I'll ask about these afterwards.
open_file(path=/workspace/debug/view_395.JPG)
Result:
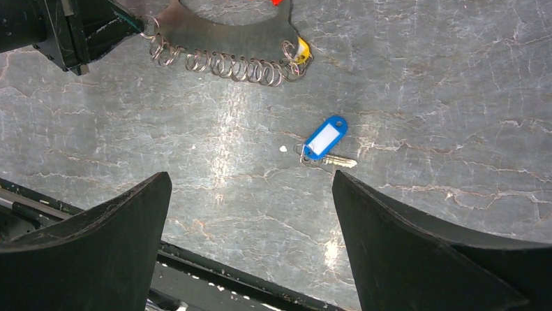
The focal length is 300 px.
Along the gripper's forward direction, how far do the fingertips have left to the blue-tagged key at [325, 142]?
10.1 centimeters forward.
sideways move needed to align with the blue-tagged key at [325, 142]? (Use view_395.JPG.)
7.0 centimeters to the right.
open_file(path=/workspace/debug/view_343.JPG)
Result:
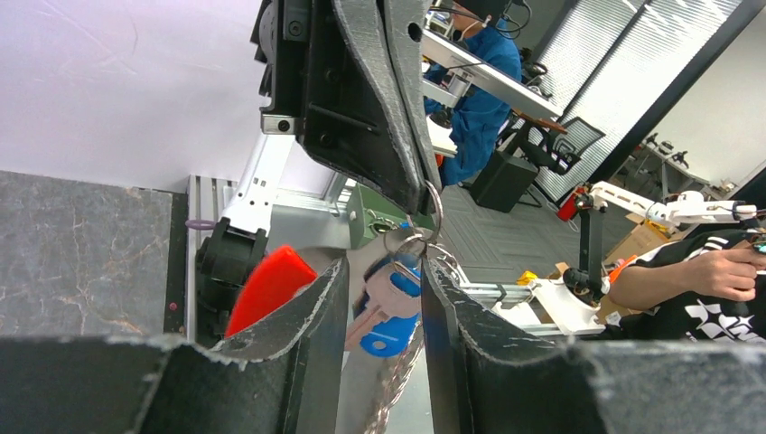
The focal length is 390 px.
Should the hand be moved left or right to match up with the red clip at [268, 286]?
Going by the photo, left.
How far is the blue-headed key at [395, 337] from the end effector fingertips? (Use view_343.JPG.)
Estimated at 3.4 centimeters.
